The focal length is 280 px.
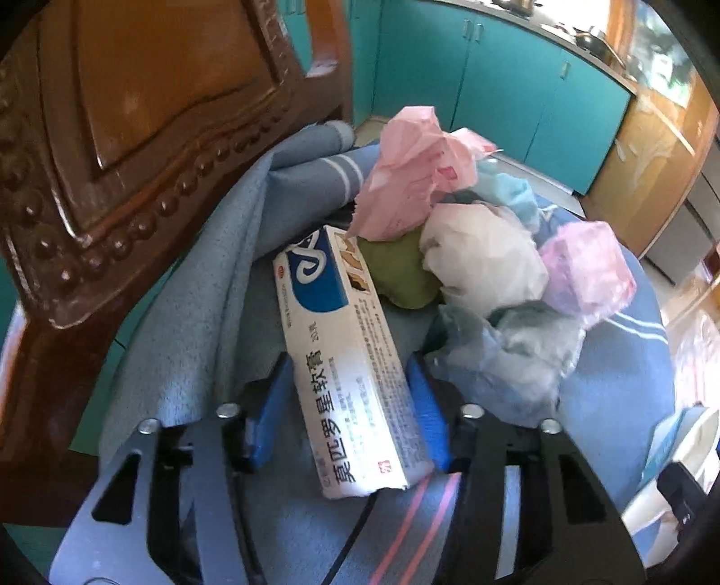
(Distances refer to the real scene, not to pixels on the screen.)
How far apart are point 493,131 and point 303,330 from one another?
1456 mm

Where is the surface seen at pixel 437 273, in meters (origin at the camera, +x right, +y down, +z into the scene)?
(0.038, -0.007, 0.114)

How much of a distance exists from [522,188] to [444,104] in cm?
130.2

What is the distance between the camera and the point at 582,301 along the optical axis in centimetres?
11.1

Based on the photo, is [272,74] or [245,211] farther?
[272,74]

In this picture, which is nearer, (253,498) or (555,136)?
(253,498)

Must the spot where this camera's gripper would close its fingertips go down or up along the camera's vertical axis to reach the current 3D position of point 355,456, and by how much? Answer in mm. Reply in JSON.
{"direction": "down", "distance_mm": 24}

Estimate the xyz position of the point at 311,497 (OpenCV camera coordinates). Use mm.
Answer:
(-16, 91, 95)

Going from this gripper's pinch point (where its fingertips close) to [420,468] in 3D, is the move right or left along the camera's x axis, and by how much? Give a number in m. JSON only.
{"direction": "right", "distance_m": 0.026}

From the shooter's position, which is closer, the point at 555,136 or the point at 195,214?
the point at 195,214

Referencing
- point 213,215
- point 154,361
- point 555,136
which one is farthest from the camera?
point 555,136

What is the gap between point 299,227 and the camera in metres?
0.156

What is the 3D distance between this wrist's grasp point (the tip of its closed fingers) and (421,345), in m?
0.038

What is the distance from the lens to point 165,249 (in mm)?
98

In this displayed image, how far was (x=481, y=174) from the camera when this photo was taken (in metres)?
0.146

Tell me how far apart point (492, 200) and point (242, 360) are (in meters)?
0.168

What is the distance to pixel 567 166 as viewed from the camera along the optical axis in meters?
0.995

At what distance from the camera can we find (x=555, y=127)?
2.875 ft

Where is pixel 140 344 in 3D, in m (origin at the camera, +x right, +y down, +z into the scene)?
(-0.073, 0.019, 0.076)

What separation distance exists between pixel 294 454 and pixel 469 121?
1.483 metres

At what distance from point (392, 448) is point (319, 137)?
0.181 m

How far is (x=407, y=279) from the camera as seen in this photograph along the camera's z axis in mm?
132

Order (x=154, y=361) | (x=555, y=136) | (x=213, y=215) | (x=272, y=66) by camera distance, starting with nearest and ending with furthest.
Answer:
1. (x=154, y=361)
2. (x=213, y=215)
3. (x=272, y=66)
4. (x=555, y=136)

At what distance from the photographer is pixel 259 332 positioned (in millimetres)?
132

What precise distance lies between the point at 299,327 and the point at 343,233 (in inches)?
2.25

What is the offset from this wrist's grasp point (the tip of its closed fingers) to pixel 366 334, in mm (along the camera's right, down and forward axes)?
(8, -17, -18)

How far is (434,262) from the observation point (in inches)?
4.44
